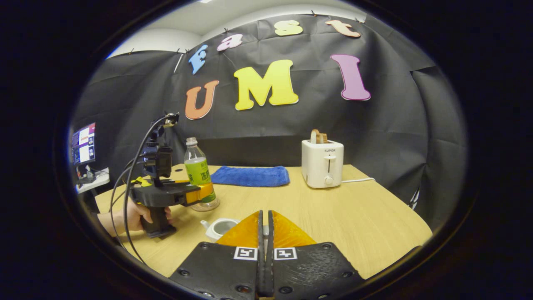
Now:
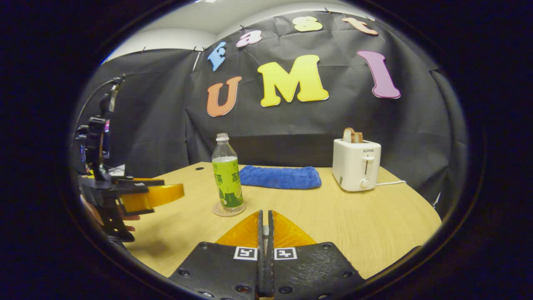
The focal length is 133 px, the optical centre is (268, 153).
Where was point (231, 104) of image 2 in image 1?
[208, 107]
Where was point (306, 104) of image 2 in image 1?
[277, 107]
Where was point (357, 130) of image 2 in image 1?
[323, 131]
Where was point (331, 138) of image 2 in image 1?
[300, 140]
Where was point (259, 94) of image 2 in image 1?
[234, 98]
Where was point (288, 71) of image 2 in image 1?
[262, 76]
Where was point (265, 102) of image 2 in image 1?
[239, 106]
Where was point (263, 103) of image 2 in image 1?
[237, 107]
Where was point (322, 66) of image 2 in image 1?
[294, 70]
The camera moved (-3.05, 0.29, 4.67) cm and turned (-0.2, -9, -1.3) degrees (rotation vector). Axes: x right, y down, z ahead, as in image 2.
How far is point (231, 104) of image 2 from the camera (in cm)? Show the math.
Same point in image 1: (208, 107)
Lens distortion: too large to triangulate
Depth by eye ≈ 78.6 cm
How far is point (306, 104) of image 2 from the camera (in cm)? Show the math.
Same point in image 1: (277, 107)
Lens distortion: too large to triangulate
Depth by eye ≈ 57.4 cm
